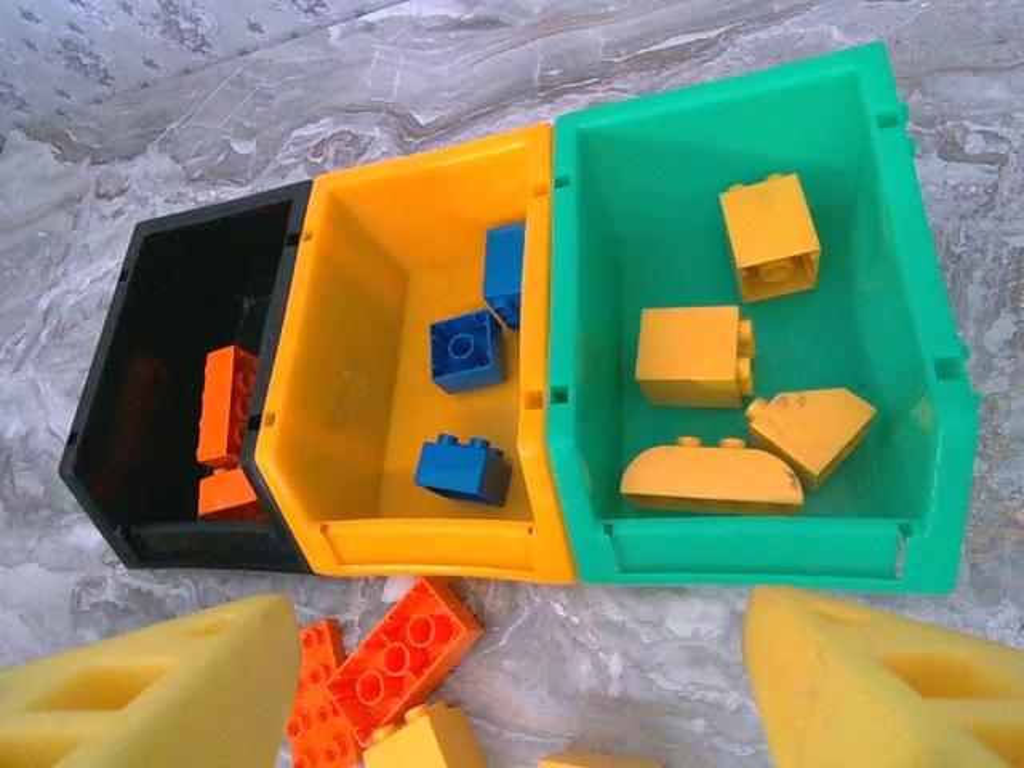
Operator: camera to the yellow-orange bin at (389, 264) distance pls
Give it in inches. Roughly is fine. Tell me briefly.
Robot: The yellow-orange bin at (389, 264) appears at a camera distance of 13 in.
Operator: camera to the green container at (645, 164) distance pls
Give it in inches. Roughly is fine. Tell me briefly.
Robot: The green container at (645, 164) appears at a camera distance of 10 in.
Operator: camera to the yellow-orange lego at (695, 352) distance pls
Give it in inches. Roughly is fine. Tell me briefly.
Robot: The yellow-orange lego at (695, 352) appears at a camera distance of 10 in.
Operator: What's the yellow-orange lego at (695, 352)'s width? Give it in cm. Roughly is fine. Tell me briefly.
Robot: Measured across, the yellow-orange lego at (695, 352) comes to 5 cm.
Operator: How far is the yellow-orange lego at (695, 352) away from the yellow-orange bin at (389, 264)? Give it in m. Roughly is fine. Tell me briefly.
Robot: From the yellow-orange lego at (695, 352) to the yellow-orange bin at (389, 264) it is 0.17 m.
